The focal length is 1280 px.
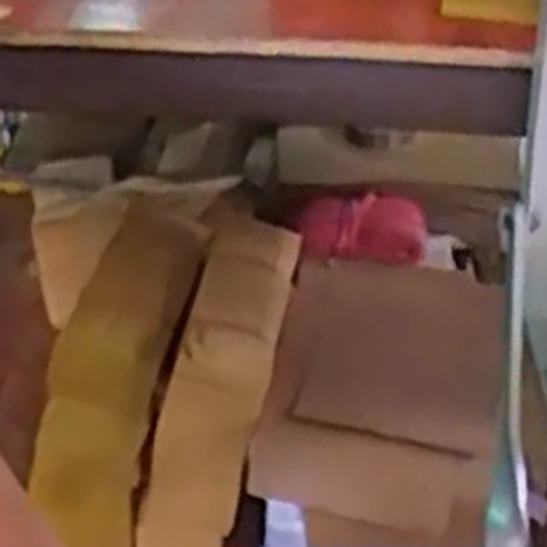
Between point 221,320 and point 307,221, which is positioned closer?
point 221,320

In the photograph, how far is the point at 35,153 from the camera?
1564 mm

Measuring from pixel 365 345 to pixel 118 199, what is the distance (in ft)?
1.215

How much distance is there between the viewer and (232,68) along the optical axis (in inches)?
34.89

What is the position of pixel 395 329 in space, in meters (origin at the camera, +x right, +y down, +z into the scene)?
(0.103, 0.046, 1.087)

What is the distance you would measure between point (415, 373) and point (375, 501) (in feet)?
0.357

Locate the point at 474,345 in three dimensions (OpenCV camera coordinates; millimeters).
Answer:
(169, 60, 1082)

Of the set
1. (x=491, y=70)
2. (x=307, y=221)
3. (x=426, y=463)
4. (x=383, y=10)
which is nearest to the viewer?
(x=491, y=70)

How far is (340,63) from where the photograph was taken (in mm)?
845

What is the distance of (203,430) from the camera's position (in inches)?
41.06

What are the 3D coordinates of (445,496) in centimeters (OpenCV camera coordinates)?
(13.1, 17.0, 99.6)

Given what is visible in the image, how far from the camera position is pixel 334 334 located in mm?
1078

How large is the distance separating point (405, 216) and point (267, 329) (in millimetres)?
234

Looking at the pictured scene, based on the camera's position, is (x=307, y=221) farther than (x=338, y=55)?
Yes

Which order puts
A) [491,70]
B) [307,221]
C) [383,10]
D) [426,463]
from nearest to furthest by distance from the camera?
[491,70] → [383,10] → [426,463] → [307,221]

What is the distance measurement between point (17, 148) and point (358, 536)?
766 mm

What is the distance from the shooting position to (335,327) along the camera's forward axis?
1087 millimetres

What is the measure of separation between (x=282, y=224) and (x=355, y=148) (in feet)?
0.516

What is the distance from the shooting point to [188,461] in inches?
41.82

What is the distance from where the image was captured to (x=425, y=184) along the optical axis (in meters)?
1.306

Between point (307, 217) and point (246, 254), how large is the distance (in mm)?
98

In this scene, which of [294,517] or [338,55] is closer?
[338,55]

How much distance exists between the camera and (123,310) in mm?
1117
